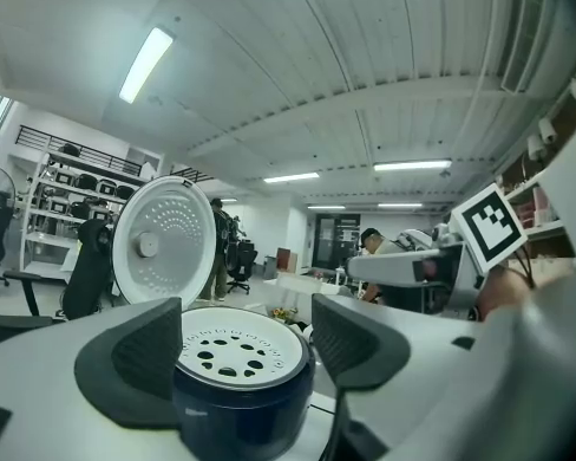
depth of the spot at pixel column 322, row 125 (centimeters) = 242
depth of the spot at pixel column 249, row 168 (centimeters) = 418
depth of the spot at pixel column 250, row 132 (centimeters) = 244
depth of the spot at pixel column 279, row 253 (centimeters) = 562
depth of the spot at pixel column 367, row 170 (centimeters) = 378
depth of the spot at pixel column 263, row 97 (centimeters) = 186
